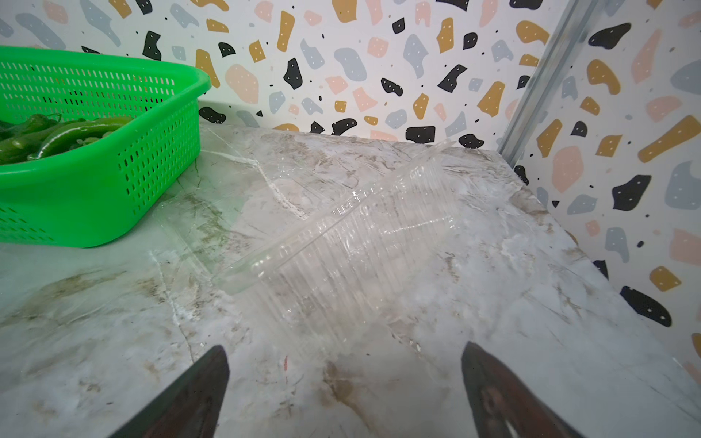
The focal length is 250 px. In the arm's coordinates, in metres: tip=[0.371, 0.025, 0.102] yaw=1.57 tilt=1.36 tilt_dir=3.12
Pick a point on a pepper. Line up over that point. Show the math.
Pepper: at (66, 135)
Spot straight below the gripper: (334, 427)
Offset right in the image ≈ -0.306 m
Offset up in the image ≈ 0.217 m
Image right, in the arm's axes = (cos(yaw), sin(yaw)) = (cos(1.57), sin(1.57)) = (0.001, 1.000)
Image up, in the arm's axes = (-sin(yaw), cos(yaw)) = (-1.000, 0.001)
Move = offset right · image right + offset up · image up = -0.306 · (0.001, 1.000) + 0.217 · (-1.000, 0.001) = (-0.217, -0.306) m
New position = tip + move = (0.371, 0.025) + (-0.217, -0.306) = (0.154, -0.281) m
Distance to move = √((-0.217)² + (-0.306)²) = 0.375 m
Lined up before moving (within 0.02 m)? 0.375 ≥ 0.02, so no
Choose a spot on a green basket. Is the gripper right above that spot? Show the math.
Green basket: at (76, 198)
Spot straight below the gripper: (334, 427)
Offset right in the image ≈ -0.208 m
Offset up in the image ≈ 0.113 m
Image right, in the arm's axes = (cos(yaw), sin(yaw)) = (cos(1.57), sin(1.57)) = (0.001, 1.000)
Image up, in the arm's axes = (-sin(yaw), cos(yaw)) = (-1.000, 0.001)
Move = offset right · image right + offset up · image up = -0.208 · (0.001, 1.000) + 0.113 · (-1.000, 0.001) = (-0.113, -0.208) m
New position = tip + move = (0.371, 0.025) + (-0.113, -0.208) = (0.258, -0.183) m
Distance to move = √((-0.113)² + (-0.208)²) = 0.237 m
Lined up (within 0.02 m)? 0.237 ≥ 0.02, so no
